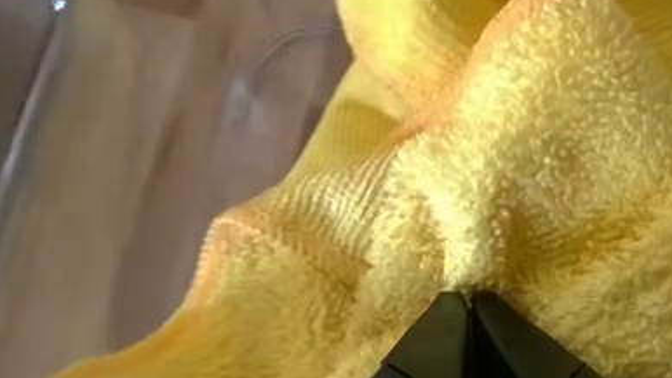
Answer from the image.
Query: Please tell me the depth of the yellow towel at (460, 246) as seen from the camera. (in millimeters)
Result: 93mm
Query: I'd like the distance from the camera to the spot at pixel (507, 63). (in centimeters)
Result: 9.2cm
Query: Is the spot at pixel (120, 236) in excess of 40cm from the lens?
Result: no
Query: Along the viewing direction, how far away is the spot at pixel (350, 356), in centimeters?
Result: 10.5cm
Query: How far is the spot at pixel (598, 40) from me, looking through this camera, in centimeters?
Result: 8.8cm
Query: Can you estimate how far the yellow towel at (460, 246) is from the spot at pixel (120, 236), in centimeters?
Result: 12.0cm
